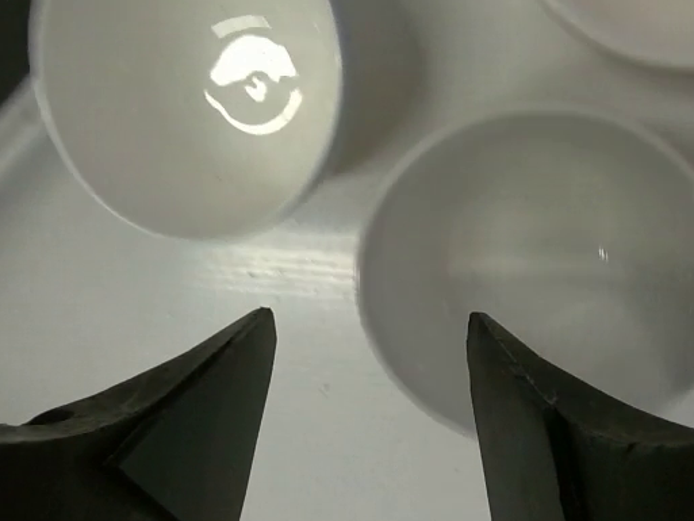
Between the point at (x=180, y=56) and the point at (x=169, y=478), the one closer to the camera is the point at (x=169, y=478).
Between the point at (x=567, y=156) and the point at (x=192, y=356), the one closer to the camera is the point at (x=192, y=356).
Between the point at (x=390, y=387) and the point at (x=422, y=160), the one closer to the camera is the point at (x=422, y=160).
By my estimate, the point at (x=652, y=376) is 0.21 m from the camera.
Taking depth into account, the point at (x=390, y=387) and the point at (x=567, y=156) are 0.13 m apart.
